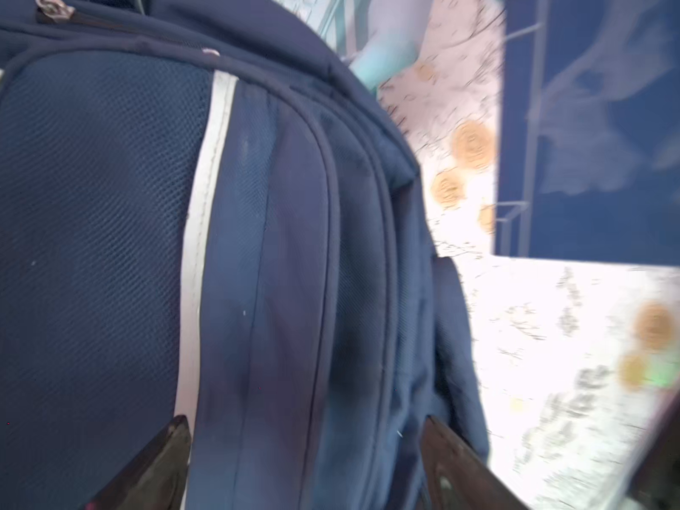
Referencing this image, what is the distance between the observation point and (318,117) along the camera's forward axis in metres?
0.119

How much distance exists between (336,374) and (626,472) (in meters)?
0.282

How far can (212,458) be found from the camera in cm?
10.6

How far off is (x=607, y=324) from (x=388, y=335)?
239mm

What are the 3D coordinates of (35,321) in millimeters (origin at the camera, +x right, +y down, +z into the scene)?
(-126, 25, 102)

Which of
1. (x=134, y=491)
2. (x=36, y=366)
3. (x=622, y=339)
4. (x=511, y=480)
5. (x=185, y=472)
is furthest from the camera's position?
(x=622, y=339)

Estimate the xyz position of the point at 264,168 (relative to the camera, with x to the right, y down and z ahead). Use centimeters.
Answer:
(-3.0, -3.1, 11.0)

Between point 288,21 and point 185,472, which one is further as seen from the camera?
point 288,21

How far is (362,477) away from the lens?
10.9 centimetres

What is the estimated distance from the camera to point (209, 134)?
10.7cm

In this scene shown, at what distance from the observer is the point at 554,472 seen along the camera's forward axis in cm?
23.1

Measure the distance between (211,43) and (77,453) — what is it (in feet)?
0.562

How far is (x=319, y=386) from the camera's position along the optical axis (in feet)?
0.336

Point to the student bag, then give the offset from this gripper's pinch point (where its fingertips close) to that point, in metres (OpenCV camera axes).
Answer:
(87, 220), offset (-0.092, -0.068, 0.016)

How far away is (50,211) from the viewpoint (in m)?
0.105

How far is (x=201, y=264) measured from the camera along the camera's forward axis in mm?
105

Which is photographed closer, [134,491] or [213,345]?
[134,491]

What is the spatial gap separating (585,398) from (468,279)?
127 millimetres
